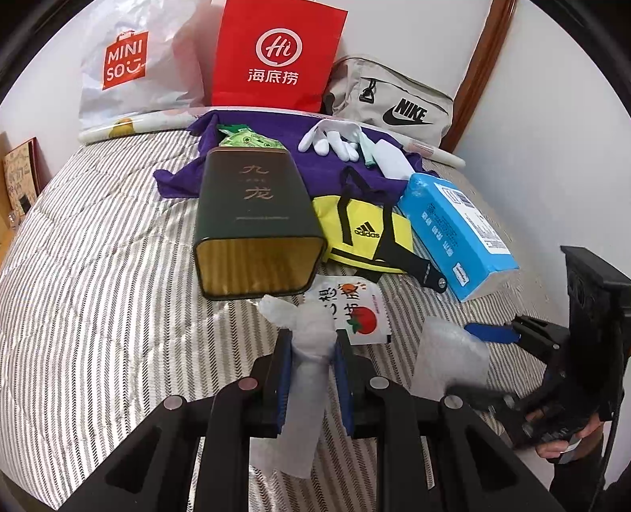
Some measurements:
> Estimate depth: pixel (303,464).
0.092 meters.
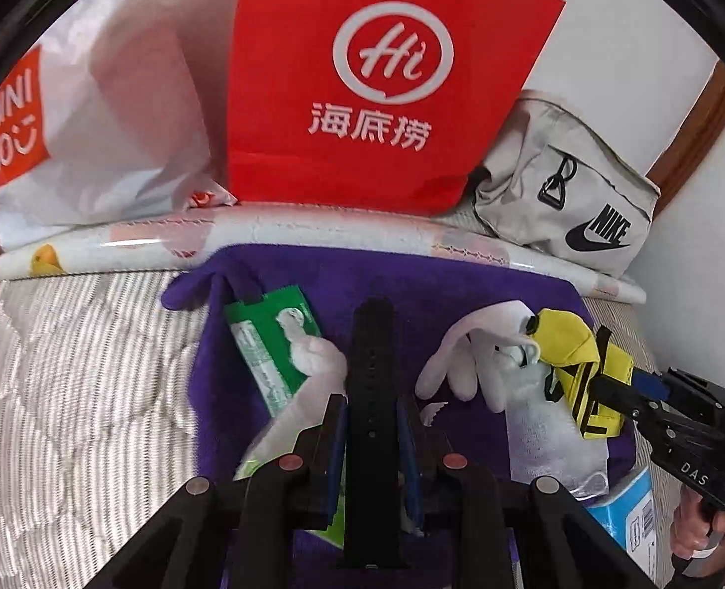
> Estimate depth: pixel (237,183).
0.247 meters.
